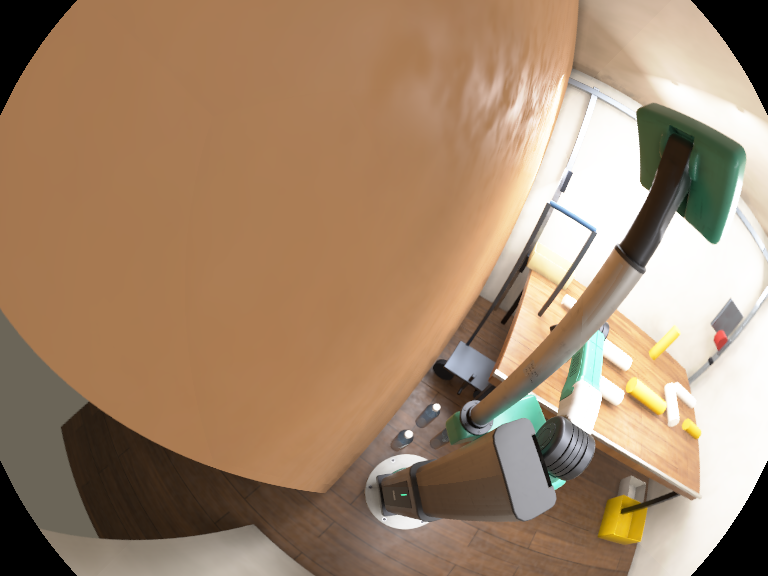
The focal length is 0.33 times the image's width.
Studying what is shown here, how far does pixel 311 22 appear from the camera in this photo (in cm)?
3.5

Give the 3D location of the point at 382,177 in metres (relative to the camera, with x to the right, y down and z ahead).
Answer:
(-0.001, -0.046, 0.100)

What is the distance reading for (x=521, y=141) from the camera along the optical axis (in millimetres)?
342

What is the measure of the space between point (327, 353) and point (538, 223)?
1251 millimetres

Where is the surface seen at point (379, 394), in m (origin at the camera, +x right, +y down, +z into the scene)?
(-0.008, 0.187, 0.418)

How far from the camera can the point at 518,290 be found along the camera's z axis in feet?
7.364

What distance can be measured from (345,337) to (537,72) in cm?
42.7

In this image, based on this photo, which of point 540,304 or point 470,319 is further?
point 470,319

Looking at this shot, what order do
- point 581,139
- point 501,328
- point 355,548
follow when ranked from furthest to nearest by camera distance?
point 501,328 → point 581,139 → point 355,548

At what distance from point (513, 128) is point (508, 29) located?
166 mm

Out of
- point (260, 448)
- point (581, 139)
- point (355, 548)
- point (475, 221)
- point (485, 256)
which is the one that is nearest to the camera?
point (260, 448)

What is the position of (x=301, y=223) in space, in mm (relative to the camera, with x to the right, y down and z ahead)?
(-27, -21, 77)

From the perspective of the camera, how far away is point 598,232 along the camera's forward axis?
4.958ft

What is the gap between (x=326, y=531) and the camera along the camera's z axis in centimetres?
89.6

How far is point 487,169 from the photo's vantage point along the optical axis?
0.237 meters

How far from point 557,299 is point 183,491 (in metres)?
2.684

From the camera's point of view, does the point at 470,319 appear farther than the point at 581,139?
Yes

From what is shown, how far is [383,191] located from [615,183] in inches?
87.88

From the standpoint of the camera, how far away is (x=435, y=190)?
15.3cm

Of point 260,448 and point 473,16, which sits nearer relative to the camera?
point 473,16

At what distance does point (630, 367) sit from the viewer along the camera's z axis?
3.469 ft

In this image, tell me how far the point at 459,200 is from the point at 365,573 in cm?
169.2

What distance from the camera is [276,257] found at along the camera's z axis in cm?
7.6
